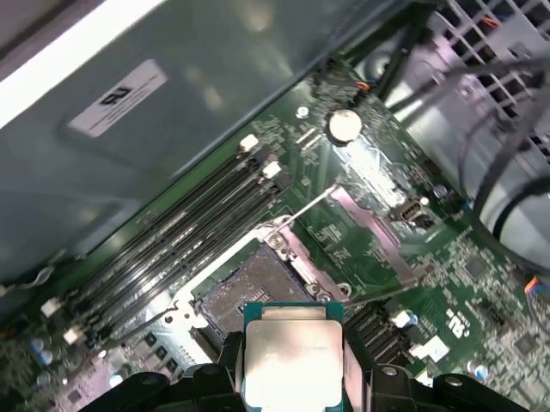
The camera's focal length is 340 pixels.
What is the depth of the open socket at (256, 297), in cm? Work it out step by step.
True span ≈ 5.8 cm
Endpoints: (216, 331), (288, 270)
Span in pixels = √((288 - 216)² + (331 - 270)²) = 94 px
Distance = focal length × true span / span in pixels = 340 × 5.8 / 94 = 21.0 cm
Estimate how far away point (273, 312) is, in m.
0.153
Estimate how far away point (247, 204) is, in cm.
21.1
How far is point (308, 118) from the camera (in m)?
0.216
